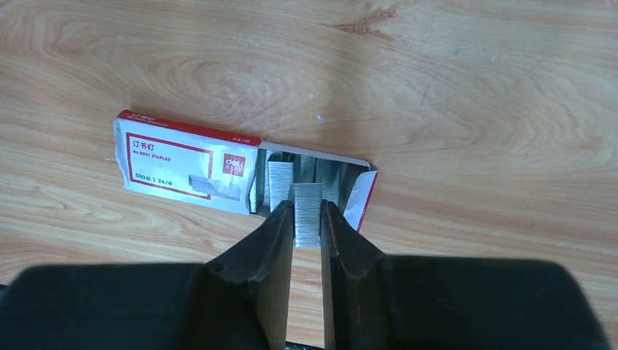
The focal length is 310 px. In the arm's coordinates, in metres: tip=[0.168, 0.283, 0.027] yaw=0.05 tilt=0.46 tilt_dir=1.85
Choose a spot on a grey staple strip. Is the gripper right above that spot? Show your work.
Grey staple strip: at (280, 168)
Spot straight below the gripper: (298, 195)
Error right in the picture ≈ -0.007 m
Error up in the picture ≈ 0.019 m
Picture right, in the arm's axes = (cos(yaw), sin(yaw)) = (cos(0.05), sin(0.05)) = (0.999, 0.050)
Picture up, in the arm's axes = (-sin(yaw), cos(yaw)) = (-0.050, 0.999)
Move = error right × picture right + error up × picture up = -0.007 × (0.999, 0.050) + 0.019 × (-0.050, 0.999) = (-0.008, 0.019) m
Goal = tip + move = (0.168, 0.283) + (-0.008, 0.019) = (0.160, 0.302) m
Length of the move = √((-0.008)² + 0.019²) = 0.021 m
Lined up (within 0.02 m)? 0.021 ≥ 0.02, so no
